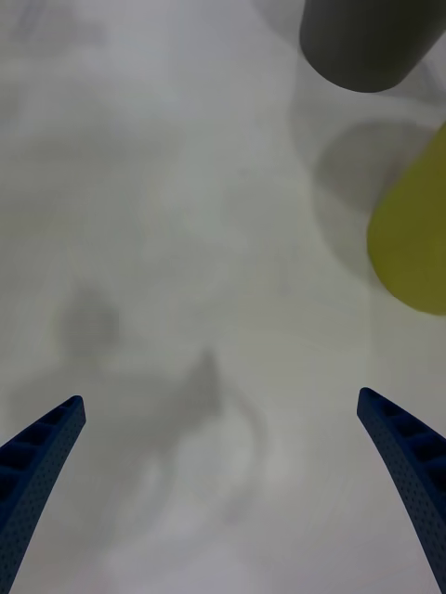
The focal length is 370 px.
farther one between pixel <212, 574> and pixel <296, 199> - pixel <296, 199>
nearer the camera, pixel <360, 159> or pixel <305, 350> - pixel <305, 350>
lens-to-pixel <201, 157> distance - 40.2 centimetres
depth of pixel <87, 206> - 36.7 centimetres
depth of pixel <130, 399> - 32.8 centimetres
